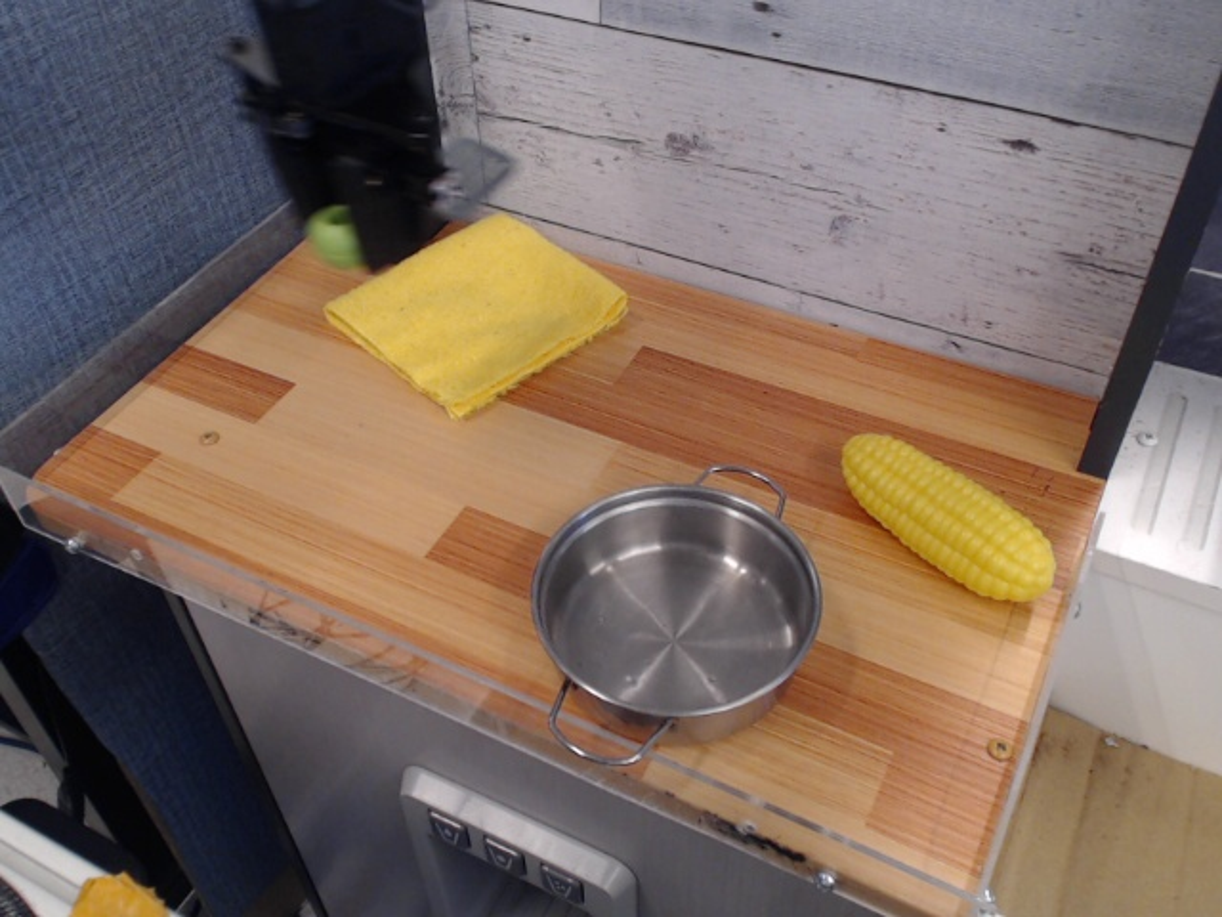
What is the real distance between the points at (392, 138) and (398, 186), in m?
0.016
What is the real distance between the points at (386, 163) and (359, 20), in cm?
4.5
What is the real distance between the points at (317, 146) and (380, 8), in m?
0.056
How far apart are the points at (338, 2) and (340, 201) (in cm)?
9.0
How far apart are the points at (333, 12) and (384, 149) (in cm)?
4.4
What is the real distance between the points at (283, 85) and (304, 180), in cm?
4.1
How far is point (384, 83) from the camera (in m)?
0.384
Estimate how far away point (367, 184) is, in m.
0.382
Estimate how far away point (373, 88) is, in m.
0.382
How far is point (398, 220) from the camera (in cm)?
41.2
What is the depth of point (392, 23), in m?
0.378
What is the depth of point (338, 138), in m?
0.396
